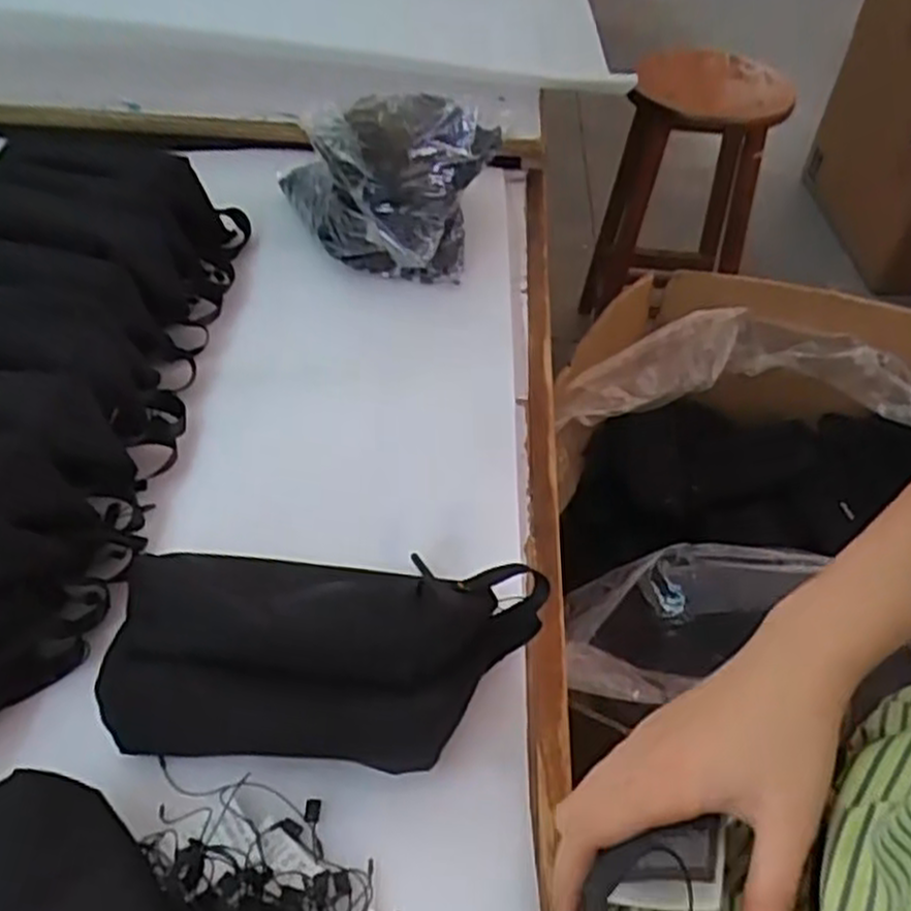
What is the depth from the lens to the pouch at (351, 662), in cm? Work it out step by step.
Edges: (126, 599), (539, 631)
Actual span parallel to the image plane ≈ 20.7 cm
Span in the image = √((539 - 126)² + (631 - 599)²) = 414 px
Focal length ≈ 810 px
Distance from the camera = focal length · actual span / span in the image = 810 · 20.7 / 414 = 40.5 cm
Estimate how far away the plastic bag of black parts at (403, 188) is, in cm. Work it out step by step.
Edges: (279, 178), (476, 177)
Actual span parallel to the image plane ≈ 15.6 cm
Span in the image = √((476 - 279)² + (178 - 177)²) = 197 px
Distance from the camera = focal length · actual span / span in the image = 810 · 15.6 / 197 = 64.1 cm
